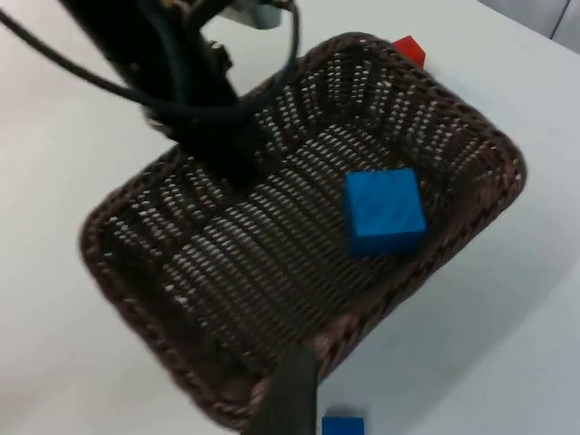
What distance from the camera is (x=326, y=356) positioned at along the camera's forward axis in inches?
13.19

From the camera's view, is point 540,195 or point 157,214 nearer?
point 157,214

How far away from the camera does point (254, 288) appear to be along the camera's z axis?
1.506 ft

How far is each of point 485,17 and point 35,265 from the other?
53.5 centimetres

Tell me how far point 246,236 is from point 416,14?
0.34 meters

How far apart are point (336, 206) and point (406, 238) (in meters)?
0.08

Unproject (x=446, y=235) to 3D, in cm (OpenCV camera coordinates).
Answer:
(11.0, 0.1, 38.7)

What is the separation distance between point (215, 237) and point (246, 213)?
1.44 inches

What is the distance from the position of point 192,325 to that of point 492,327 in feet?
0.79

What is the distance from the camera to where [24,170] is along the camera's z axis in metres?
0.54

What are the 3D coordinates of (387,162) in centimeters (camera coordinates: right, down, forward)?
(9.2, -6.6, 51.7)

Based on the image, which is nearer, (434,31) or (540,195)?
(540,195)

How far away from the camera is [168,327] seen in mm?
375

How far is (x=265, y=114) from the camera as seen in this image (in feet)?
1.57

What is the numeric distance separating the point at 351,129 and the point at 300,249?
0.459 feet

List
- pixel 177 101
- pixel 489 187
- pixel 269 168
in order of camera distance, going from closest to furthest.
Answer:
1. pixel 177 101
2. pixel 489 187
3. pixel 269 168

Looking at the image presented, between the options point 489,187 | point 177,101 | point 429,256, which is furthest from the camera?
point 489,187

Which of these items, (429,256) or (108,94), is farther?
(108,94)

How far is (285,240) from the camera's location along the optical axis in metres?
0.48

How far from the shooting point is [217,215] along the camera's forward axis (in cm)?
49.1

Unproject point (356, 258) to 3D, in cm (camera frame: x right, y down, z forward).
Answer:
(5.7, 2.2, 46.7)

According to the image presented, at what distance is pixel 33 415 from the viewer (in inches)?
16.81

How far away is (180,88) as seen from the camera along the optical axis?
33.7cm
